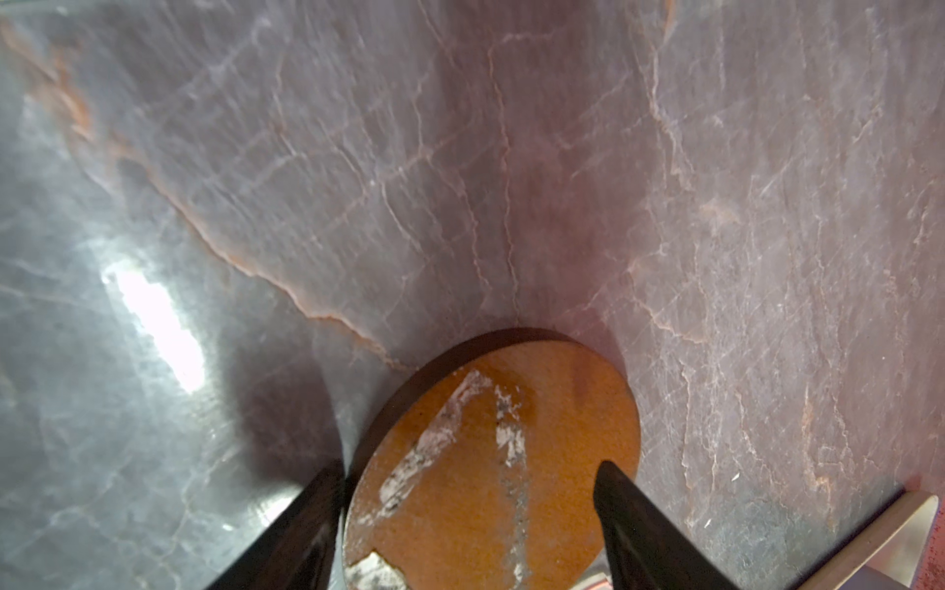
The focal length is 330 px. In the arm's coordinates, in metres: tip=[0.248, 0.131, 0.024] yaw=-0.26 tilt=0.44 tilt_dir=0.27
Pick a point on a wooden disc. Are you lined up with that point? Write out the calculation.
Wooden disc: at (470, 511)
Where the gripper would land: (460, 473)
Offset right in the picture ≈ 0.004 m
Offset up in the picture ≈ -0.014 m
Picture right, in the arm's axes = (cos(yaw), sin(yaw)) = (cos(-0.26), sin(-0.26)) = (0.966, -0.257)
Picture up, in the arm's axes = (-sin(yaw), cos(yaw)) = (0.257, 0.966)
Move = offset right * picture right + offset up * picture up = 0.004 * (0.966, -0.257) + (-0.014) * (0.257, 0.966) = (0.000, -0.015) m
Target = tip + move = (0.248, 0.131) + (0.000, -0.015) = (0.248, 0.116) m
Length of the move = sqrt(0.000^2 + (-0.015)^2) = 0.015 m
Lined up (within 0.02 m)? 0.015 < 0.02, so yes
